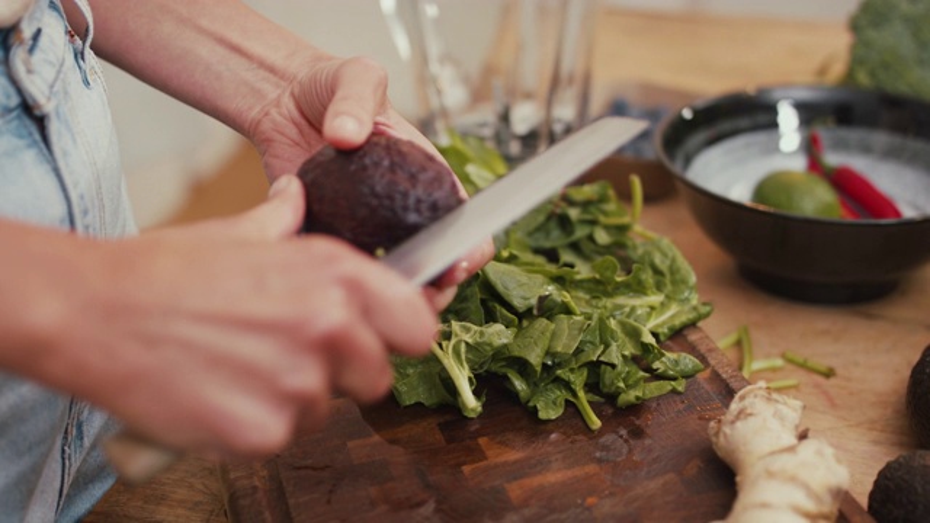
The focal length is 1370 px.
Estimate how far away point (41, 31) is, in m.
0.708
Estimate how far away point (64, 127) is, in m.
0.708
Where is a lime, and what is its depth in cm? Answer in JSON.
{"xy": [798, 193], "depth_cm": 95.9}
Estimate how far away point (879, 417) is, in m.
0.846
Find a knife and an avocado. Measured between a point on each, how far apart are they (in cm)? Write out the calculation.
Knife: at (445, 243), depth: about 64.6 cm
Avocado: at (377, 192), depth: about 67.3 cm
Gap across the image: about 4.3 cm
Depth gap = 67.3 - 64.6 = 2.7 cm
Total distance = sqrt(gap across the image^2 + depth gap^2) = sqrt(4.3^2 + 2.7^2) = 5.1 cm
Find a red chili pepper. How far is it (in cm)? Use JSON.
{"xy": [850, 183], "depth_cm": 101.7}
